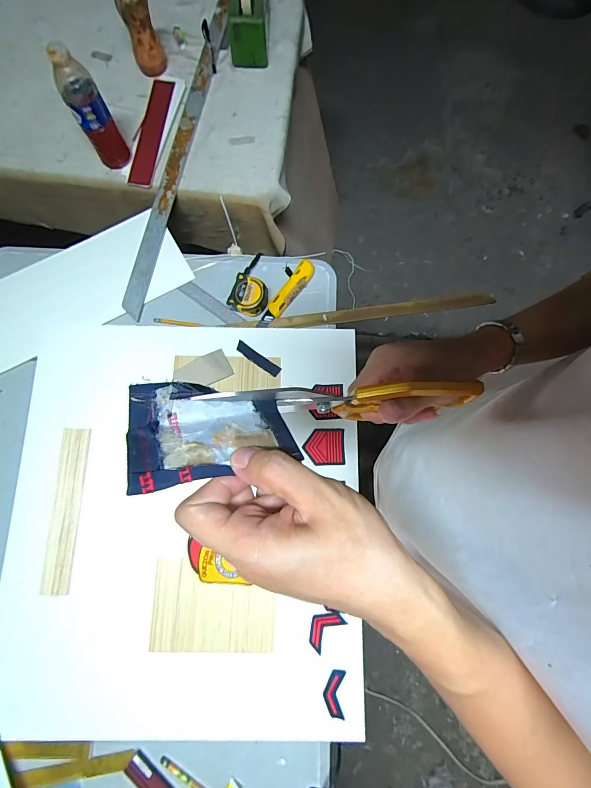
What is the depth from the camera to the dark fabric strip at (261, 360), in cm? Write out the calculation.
Edges: (237, 345), (279, 374)
Real size across the view ≈ 9.4 cm
Size in pixels = √((279 - 237)² + (374 - 345)²) = 51 px
Focal length ≈ 360 px
Distance = focal length · real size / size in pixels = 360 · 9.4 / 51 = 66.4 cm
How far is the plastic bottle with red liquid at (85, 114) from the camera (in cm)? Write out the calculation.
Edges: (54, 44), (119, 170)
Real size across the view ≈ 26.1 cm
Size in pixels = √((119 - 54)² + (170 - 44)²) = 142 px
Distance = focal length · real size / size in pixels = 360 · 26.1 / 142 = 66.2 cm
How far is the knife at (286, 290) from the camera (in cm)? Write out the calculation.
Edges: (312, 262), (260, 326)
Real size across the view ≈ 15.7 cm
Size in pixels = √((312 - 260)² + (326 - 262)²) = 82 px
Distance = focal length · real size / size in pixels = 360 · 15.7 / 82 = 68.9 cm
